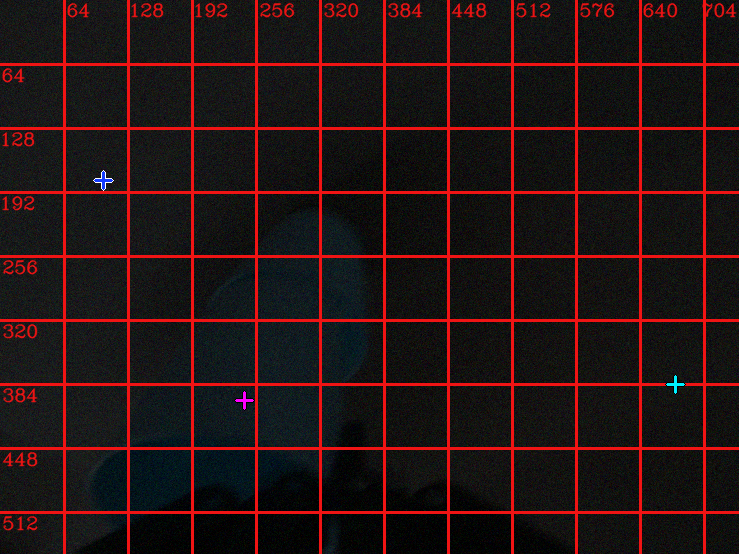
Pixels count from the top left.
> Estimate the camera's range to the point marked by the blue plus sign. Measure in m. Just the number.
0.255
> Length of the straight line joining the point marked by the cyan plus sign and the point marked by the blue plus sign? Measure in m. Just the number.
0.394
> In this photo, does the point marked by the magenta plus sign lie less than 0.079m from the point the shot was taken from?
No.
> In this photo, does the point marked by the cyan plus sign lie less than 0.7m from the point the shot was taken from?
Yes.
